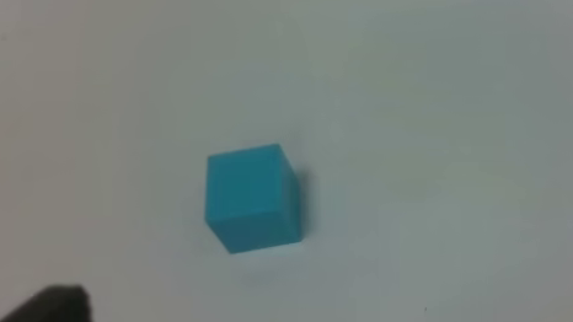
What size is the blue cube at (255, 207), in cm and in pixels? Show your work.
Physical size ≈ 5.6 cm
Endpoints: (245, 148), (263, 248)
Size in pixels = √((263 - 245)² + (248 - 148)²) = 102 px
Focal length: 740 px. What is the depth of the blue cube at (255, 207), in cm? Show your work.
Depth = focal length × physical size / size in pixels = 740 × 5.6 / 102 = 40.6 cm
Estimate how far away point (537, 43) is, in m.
0.47
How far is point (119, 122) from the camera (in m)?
0.49
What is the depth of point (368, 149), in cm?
44.8
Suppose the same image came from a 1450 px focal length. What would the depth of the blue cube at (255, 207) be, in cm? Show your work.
Depth = focal length × physical size / size in pixels = 1450 × 5.6 / 102 = 79.6 cm
